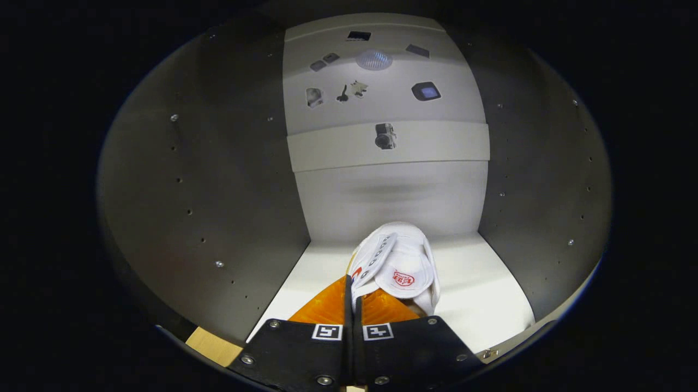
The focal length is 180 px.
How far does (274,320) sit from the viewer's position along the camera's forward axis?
2.48 inches

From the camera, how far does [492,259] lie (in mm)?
214

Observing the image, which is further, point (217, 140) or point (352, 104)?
point (352, 104)

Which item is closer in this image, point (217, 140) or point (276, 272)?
point (217, 140)

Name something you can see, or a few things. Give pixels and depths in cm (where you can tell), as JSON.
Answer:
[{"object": "horizontal band", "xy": [436, 144]}, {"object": "open shoe cabinet", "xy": [218, 179], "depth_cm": 14.0}, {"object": "white shoe", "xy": [401, 267]}, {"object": "white cabinet floor", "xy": [480, 294], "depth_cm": 16.4}]

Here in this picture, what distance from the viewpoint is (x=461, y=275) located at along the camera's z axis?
8.20 inches

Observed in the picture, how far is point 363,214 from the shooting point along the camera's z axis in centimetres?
30.9

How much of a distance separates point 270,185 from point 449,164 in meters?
0.273

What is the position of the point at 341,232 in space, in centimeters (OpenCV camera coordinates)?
(-2.5, 6.4, 33.3)

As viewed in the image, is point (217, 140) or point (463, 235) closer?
point (217, 140)

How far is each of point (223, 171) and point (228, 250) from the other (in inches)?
3.71

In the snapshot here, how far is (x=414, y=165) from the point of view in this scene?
0.857ft

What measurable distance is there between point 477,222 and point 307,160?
342 mm

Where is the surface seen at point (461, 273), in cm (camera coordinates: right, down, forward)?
(15.9, 12.0, 21.3)

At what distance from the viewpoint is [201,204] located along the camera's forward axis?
0.388 feet

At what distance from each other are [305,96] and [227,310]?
36.2cm

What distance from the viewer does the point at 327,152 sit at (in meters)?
0.272

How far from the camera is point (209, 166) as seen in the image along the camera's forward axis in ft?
0.416
